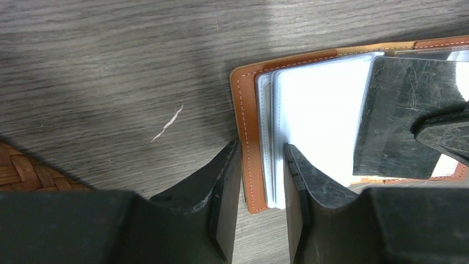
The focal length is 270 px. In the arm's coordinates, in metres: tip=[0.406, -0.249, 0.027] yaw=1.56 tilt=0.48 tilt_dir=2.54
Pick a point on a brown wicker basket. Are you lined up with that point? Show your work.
Brown wicker basket: pixel (24, 175)
Where the gripper would land: (256, 141)
Error right in the image: about -0.105 m
Error up in the image: about 0.009 m, after correcting for the viewing angle (in raw pixels, the point is below the landing spot)
Image right, in the arm's axes = (cos(yaw), sin(yaw)) = (cos(1.56), sin(1.56)) = (0.011, 1.000)
Image up, in the arm's axes = (-sin(yaw), cos(yaw)) = (-1.000, 0.011)
Move = error right * image right + error up * image up = -0.105 * (0.011, 1.000) + 0.009 * (-1.000, 0.011) = (-0.010, -0.105) m
Goal = tip + move = (0.406, -0.249) + (-0.010, -0.105) = (0.396, -0.354) m
Length of the move = sqrt((-0.010)^2 + (-0.105)^2) = 0.105 m
Lined up (within 0.02 m)? 0.105 >= 0.02, so no
